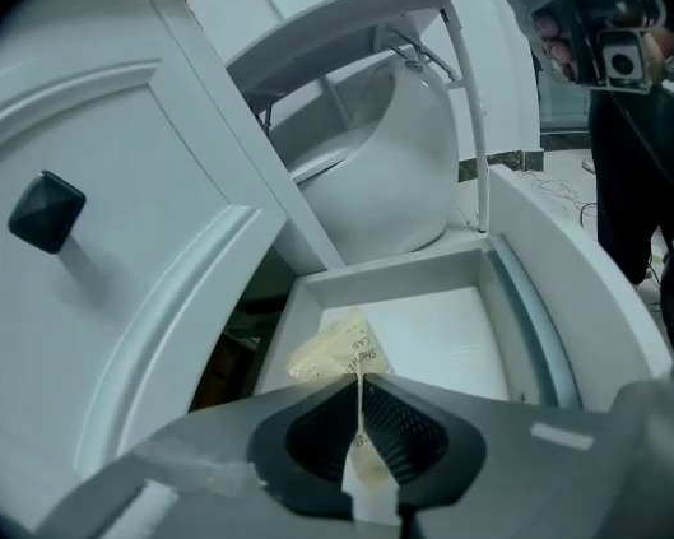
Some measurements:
pixel of the white drawer floor: column 450, row 340
distance camera to pixel column 203, row 200: 4.2 in
pixel column 438, row 277 or pixel column 468, row 167 farther away: pixel column 468, row 167
